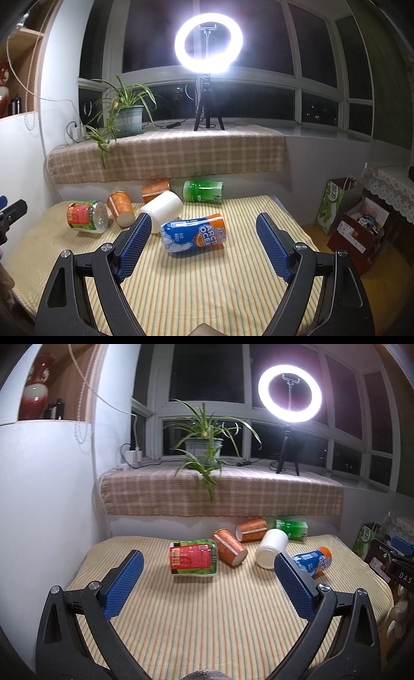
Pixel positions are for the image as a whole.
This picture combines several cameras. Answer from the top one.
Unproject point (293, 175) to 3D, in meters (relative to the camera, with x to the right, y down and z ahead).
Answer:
(0.330, 0.012, 0.523)

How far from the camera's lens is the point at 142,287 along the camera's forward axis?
0.663 ft

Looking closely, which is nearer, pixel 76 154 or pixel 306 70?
pixel 76 154

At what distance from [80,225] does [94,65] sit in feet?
3.804

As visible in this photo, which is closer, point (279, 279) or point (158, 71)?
point (279, 279)

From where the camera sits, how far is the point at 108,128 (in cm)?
38.3

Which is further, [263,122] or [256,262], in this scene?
[263,122]

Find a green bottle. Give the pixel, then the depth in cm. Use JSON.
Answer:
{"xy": [203, 191], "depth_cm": 44.0}

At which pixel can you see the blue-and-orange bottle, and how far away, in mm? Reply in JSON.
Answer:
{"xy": [194, 234], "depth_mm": 271}

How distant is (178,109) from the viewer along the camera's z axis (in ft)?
3.732

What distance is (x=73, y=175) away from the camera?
1.464 feet

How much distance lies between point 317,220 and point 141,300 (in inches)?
30.78

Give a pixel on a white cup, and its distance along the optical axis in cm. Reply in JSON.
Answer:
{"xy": [163, 208], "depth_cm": 33.5}

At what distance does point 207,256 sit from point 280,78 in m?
1.375

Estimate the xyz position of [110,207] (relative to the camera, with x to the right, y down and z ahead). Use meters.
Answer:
(-0.239, 0.090, 0.352)

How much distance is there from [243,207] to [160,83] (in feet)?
3.409

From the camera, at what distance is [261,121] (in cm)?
117.7

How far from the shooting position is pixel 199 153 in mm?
459

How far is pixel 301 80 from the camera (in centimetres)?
104.4

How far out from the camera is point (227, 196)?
1.679 feet
